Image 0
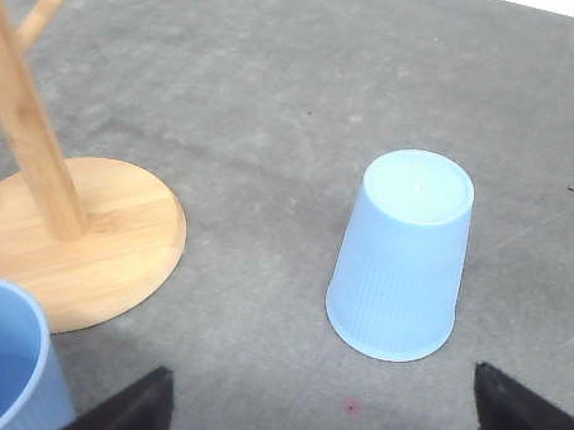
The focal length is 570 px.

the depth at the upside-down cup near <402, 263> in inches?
11.4
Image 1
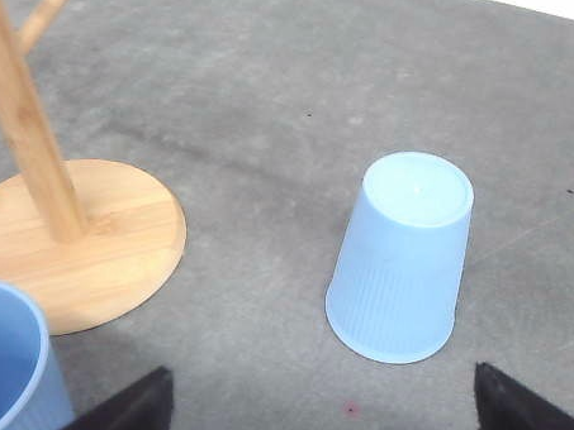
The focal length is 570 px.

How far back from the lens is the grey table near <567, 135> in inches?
19.4
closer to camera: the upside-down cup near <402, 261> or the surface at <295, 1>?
upside-down cup near <402, 261>
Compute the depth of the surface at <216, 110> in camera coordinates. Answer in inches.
20.1
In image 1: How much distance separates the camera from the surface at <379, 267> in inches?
11.7
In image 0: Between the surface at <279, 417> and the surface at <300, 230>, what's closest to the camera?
surface at <279, 417>
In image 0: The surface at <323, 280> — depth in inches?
15.0
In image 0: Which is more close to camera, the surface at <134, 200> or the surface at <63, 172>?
surface at <63, 172>
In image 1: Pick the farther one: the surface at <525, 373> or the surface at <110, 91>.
surface at <110, 91>
